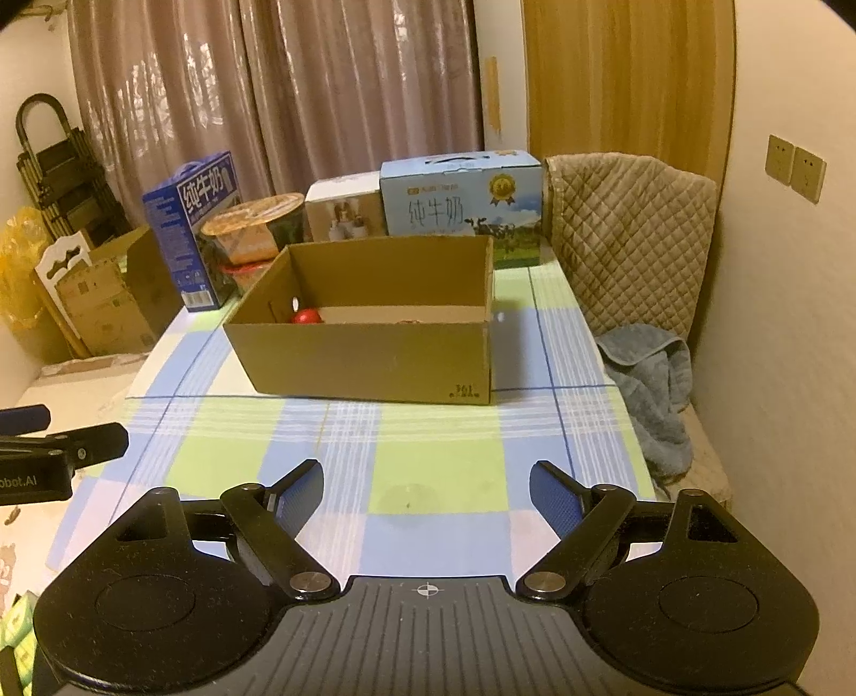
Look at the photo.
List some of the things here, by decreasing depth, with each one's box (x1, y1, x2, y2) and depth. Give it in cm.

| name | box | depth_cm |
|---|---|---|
| brown cardboard box | [57, 226, 183, 355] | 107.9 |
| gray towel | [595, 324, 692, 479] | 80.3 |
| beige quilted chair | [544, 153, 732, 506] | 74.8 |
| round plastic food container | [220, 260, 273, 296] | 68.4 |
| brown cardboard box | [224, 236, 493, 404] | 64.4 |
| brown cardboard box | [305, 171, 387, 241] | 63.2 |
| light blue milk carton | [380, 150, 542, 268] | 62.5 |
| round plastic food container | [202, 193, 304, 266] | 61.2 |
| red ball | [292, 308, 323, 324] | 61.1 |
| light blue milk carton | [142, 152, 241, 312] | 58.2 |

